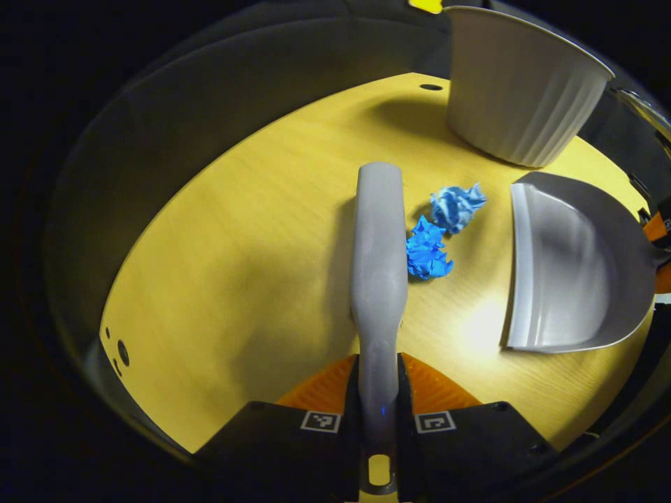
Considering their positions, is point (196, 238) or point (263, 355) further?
point (196, 238)

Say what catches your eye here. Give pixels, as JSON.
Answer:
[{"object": "darker blue paper wad", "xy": [428, 250]}, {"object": "small broom", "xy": [377, 244]}]

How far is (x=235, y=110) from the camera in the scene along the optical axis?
9.90 inches

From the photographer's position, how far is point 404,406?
3.03 inches

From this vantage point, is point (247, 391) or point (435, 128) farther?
point (435, 128)

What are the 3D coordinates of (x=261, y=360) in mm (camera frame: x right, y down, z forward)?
(-70, 105, 168)

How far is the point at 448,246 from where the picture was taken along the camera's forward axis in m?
0.18

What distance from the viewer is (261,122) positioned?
0.31m

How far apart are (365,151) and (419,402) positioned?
278 mm

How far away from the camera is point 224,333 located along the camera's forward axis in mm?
185

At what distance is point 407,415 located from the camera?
0.227 feet

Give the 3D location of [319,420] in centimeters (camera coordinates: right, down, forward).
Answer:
(-1.1, 7.6, 6.6)

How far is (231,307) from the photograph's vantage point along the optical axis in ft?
0.64

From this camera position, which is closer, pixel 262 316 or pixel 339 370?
pixel 339 370

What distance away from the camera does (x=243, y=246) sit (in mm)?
219

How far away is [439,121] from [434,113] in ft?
0.11

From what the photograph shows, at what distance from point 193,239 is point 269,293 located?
142 millimetres
